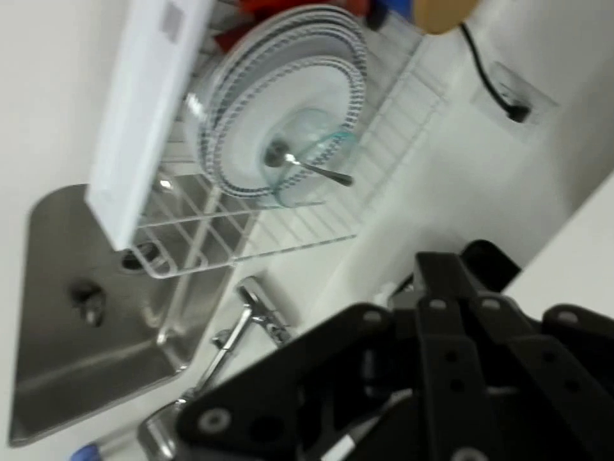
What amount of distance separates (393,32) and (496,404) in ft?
2.619

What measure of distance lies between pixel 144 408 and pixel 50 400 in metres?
0.269

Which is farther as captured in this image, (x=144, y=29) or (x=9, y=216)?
(x=9, y=216)

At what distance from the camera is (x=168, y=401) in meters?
1.404

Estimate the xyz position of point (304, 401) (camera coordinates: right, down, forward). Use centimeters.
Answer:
(0.0, 3.5, 9.7)

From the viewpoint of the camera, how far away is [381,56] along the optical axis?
810 millimetres

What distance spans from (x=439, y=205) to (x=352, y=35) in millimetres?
340

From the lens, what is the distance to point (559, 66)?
66.0cm

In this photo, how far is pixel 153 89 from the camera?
18.85 inches

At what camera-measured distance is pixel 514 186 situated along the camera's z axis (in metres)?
0.727

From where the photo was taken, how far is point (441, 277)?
14.2 centimetres

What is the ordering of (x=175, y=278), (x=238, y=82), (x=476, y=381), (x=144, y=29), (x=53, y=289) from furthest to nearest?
(x=175, y=278)
(x=53, y=289)
(x=238, y=82)
(x=144, y=29)
(x=476, y=381)

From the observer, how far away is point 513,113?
708mm

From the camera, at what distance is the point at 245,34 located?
58.2 cm

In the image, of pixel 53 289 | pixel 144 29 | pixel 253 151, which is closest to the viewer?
pixel 144 29

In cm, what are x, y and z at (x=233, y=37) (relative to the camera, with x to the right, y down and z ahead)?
(-8.9, -23.5, 58.4)

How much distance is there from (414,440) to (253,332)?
1144 mm

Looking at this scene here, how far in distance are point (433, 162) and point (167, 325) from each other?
0.869 meters

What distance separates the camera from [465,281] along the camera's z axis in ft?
0.459

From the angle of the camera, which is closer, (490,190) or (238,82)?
(238,82)

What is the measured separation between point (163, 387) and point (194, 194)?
0.724 meters

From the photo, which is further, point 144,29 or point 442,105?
point 442,105

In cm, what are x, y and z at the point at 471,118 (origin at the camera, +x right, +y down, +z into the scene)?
(27.4, -18.7, 75.9)
